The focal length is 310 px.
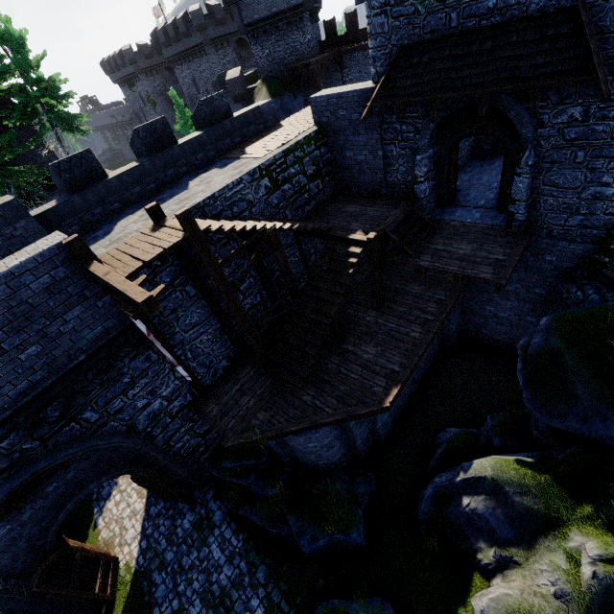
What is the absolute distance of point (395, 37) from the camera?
9.20m

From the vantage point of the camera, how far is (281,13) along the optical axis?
75.3ft

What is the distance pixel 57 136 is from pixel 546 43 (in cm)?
3004

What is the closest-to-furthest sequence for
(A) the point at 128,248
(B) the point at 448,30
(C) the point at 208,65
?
(A) the point at 128,248
(B) the point at 448,30
(C) the point at 208,65

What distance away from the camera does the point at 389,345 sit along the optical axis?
437 inches

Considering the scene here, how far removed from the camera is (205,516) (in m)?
12.3

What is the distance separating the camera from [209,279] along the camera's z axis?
34.6 feet

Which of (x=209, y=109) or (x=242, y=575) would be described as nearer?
(x=242, y=575)

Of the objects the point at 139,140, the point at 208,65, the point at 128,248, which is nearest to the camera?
the point at 128,248

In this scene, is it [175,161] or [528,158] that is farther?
[175,161]

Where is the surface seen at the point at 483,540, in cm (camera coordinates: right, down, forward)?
(500, 663, 872)

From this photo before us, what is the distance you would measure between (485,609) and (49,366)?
40.9ft

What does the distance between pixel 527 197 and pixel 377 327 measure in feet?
20.8

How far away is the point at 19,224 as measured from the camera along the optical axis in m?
8.94

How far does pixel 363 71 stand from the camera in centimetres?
2438

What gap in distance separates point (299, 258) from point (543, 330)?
358 inches

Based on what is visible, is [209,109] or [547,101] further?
[209,109]

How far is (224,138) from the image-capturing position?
13141 mm

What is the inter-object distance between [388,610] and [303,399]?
616 cm

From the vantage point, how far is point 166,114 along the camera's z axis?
2083 inches

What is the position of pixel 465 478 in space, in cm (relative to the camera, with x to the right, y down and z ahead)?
(461, 498, 892)

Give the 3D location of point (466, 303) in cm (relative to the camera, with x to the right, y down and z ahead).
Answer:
(721, -15, 1385)

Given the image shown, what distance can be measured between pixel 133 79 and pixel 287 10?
140 feet
